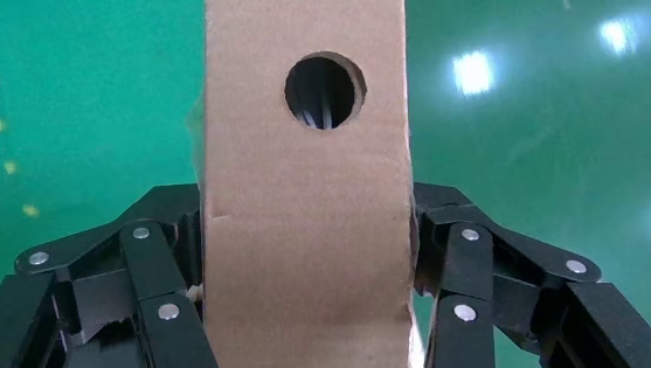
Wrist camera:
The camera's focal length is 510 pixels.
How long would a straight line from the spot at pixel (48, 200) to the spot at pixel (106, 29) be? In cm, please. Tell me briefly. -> Roughly 19.7 centimeters in a straight line.
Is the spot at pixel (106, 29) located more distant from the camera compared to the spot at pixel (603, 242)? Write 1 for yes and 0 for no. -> 0
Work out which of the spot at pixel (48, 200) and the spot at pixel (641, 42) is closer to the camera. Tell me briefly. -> The spot at pixel (48, 200) is nearer the lens.
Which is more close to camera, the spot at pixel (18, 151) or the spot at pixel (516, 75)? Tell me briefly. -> The spot at pixel (18, 151), it seems.
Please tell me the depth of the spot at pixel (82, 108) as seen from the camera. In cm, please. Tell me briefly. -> It's 51.9 centimeters away.
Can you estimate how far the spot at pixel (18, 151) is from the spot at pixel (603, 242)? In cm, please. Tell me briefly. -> It comes to 74.7 centimeters.
